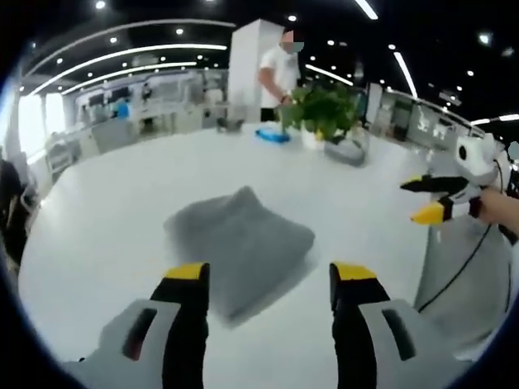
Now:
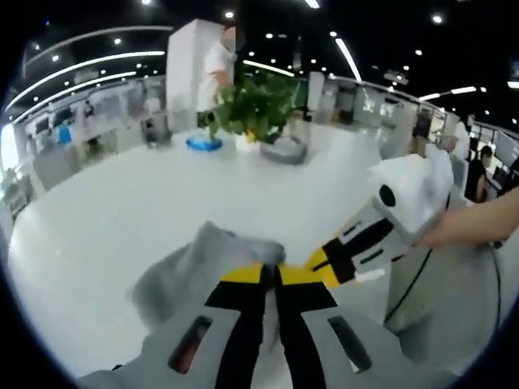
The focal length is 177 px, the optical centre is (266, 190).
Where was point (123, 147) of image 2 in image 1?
[183, 129]
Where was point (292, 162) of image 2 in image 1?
[352, 164]
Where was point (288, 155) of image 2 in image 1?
[349, 157]
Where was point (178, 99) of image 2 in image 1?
[241, 93]
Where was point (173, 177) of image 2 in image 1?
[247, 158]
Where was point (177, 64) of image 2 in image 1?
[239, 60]
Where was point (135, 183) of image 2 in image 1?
[208, 157]
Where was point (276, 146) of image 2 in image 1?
[339, 147]
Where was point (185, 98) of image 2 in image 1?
[247, 93]
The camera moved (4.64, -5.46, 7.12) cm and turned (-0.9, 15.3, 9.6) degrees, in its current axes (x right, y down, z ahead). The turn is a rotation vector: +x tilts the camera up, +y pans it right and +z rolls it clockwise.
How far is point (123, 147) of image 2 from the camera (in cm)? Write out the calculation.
Same point in image 1: (183, 129)
Lens distortion: too large to triangulate
Depth by eye ≈ 188.5 cm
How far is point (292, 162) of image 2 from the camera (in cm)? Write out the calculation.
Same point in image 1: (352, 164)
Lens distortion: too large to triangulate
Depth by eye ≈ 63.7 cm
